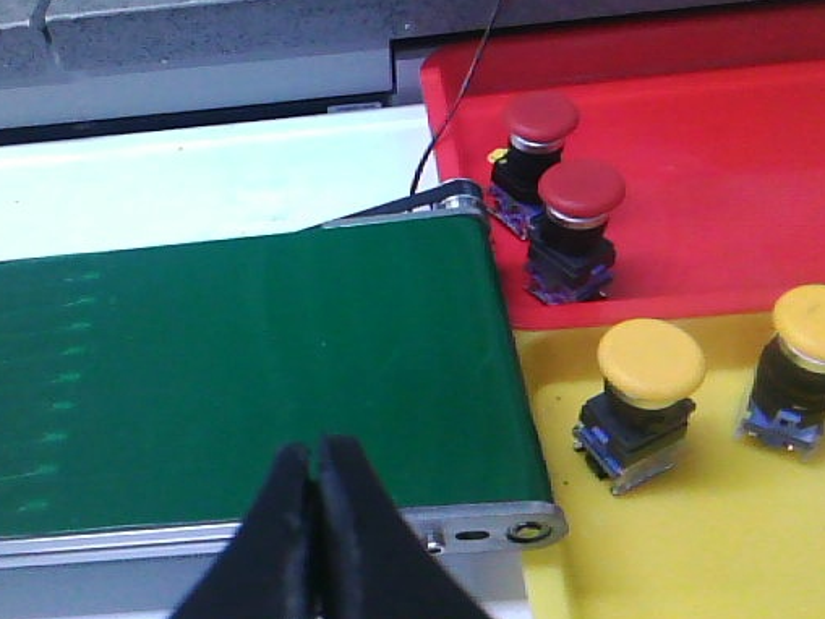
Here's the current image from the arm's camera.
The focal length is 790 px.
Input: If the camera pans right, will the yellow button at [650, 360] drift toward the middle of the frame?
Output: yes
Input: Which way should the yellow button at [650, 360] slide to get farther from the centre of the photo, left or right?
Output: right
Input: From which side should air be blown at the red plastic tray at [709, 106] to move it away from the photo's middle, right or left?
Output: left
